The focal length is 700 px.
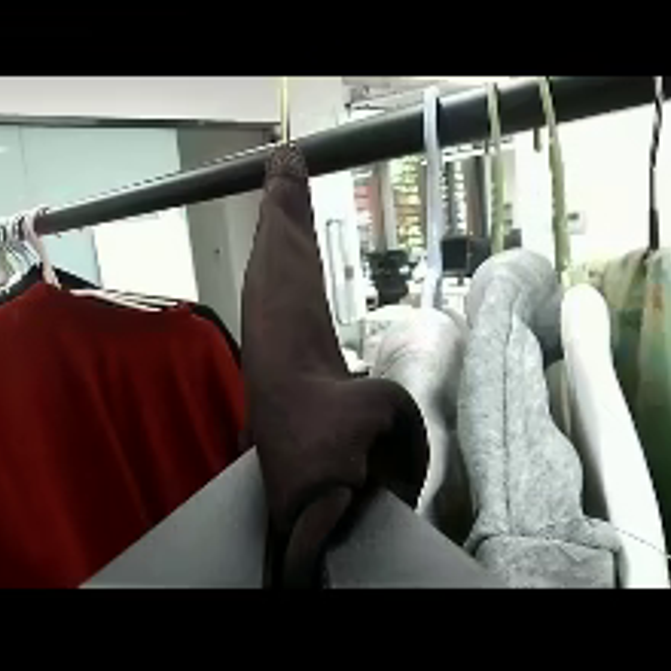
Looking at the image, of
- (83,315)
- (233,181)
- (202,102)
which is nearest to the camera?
(233,181)

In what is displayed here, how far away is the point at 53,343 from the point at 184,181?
1.049 ft

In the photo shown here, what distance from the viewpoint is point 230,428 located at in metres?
1.064

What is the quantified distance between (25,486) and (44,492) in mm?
27

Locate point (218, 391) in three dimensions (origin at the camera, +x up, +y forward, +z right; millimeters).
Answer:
(-86, 1057, -179)

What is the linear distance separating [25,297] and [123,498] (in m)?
0.286

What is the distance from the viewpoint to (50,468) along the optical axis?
85.5cm

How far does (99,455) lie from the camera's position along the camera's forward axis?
886mm

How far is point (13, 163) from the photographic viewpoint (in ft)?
14.978

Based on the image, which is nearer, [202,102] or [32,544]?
[32,544]

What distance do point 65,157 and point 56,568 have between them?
4464mm

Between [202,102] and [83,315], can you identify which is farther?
[202,102]

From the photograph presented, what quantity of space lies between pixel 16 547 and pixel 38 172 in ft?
14.383

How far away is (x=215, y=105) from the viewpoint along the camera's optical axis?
209.99 inches

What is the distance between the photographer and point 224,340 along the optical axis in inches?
43.06

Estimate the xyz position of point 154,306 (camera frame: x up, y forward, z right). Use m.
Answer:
(0.042, 1.005, -0.264)

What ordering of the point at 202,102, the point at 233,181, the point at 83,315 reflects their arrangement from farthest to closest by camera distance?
the point at 202,102 > the point at 83,315 > the point at 233,181

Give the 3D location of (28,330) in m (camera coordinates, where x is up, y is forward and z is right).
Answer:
(0.006, 0.853, -0.383)

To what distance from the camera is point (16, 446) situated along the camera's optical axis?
826mm

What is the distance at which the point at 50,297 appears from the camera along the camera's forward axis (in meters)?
0.873

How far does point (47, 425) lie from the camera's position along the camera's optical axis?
0.857m

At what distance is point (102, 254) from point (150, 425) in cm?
437.7
